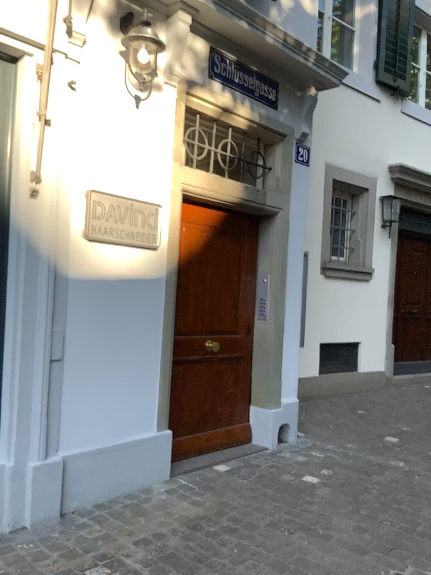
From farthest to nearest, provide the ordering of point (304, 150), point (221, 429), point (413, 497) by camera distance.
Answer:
point (304, 150) → point (221, 429) → point (413, 497)

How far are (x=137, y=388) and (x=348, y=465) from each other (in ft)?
5.06

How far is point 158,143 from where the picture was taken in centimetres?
343

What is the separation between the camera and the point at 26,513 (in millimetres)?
2768

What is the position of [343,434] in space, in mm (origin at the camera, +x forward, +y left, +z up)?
(4394, -1036, -1193)

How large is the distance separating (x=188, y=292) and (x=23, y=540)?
193 cm

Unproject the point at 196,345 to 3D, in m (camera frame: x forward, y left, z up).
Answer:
(4.02, 0.14, -0.43)

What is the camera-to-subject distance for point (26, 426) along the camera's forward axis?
2790 mm

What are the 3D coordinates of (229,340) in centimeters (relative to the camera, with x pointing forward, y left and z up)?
(426, -11, -42)

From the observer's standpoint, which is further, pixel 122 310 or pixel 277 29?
pixel 277 29

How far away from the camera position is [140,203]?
329 cm

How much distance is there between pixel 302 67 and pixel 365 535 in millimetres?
3278

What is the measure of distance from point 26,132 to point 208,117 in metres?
1.57

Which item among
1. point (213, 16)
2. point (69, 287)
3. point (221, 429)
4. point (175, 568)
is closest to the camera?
point (175, 568)

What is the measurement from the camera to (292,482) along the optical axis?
335 cm

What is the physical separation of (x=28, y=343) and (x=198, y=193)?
1.67 metres

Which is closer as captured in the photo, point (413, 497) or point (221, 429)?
point (413, 497)

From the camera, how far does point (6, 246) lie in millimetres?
2702

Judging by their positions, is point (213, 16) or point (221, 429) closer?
point (213, 16)

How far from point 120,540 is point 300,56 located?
3462 millimetres

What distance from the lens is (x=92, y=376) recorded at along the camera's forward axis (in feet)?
10.2

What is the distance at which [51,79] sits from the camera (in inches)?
111

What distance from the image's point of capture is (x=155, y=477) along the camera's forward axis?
3.39m
